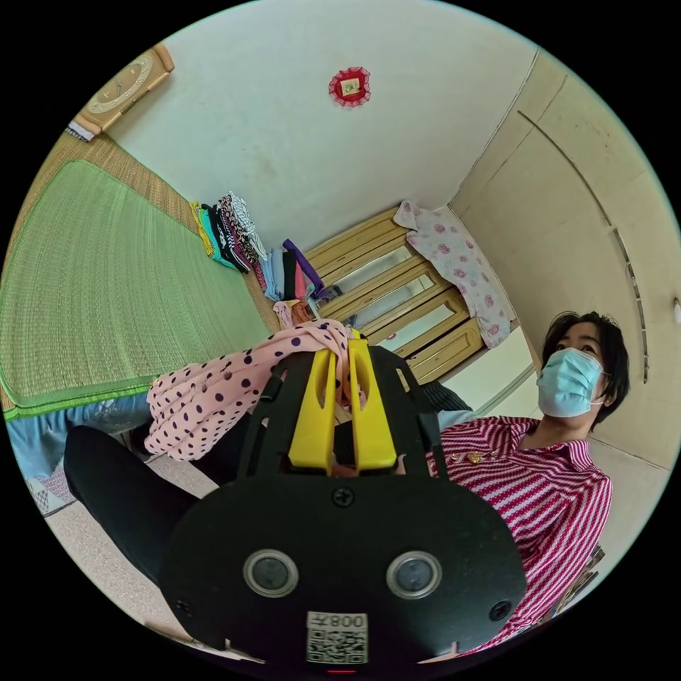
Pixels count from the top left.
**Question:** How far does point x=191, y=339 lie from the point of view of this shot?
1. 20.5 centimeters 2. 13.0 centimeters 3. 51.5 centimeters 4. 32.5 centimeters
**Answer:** 3

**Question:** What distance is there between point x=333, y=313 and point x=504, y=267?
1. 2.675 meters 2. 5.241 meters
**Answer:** 1

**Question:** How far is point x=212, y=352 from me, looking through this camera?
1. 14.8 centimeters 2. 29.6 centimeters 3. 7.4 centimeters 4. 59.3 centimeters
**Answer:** 4

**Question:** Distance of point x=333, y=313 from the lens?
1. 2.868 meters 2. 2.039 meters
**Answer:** 2

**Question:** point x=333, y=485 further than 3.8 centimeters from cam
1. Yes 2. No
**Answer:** 1

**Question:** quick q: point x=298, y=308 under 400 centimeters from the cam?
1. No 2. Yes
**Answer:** 2

